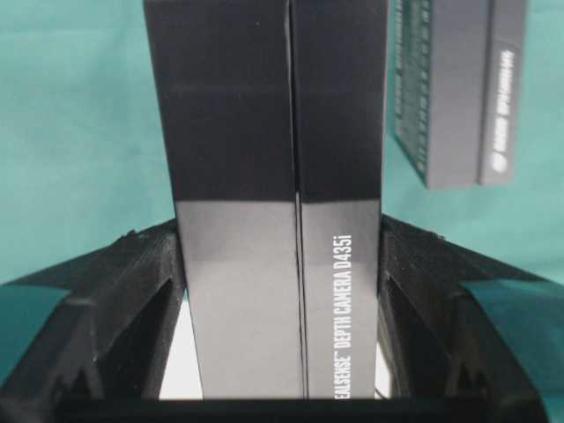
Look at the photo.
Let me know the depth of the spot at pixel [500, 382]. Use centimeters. approximately 8.7 cm
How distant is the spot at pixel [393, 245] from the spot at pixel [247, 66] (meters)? approximately 0.056 m
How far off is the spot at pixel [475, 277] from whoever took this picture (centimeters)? approximately 10.8 cm
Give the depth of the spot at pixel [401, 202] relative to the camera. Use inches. approximately 17.6 in
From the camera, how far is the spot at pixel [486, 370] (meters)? approximately 0.089 m
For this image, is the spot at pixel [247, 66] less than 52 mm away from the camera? nope
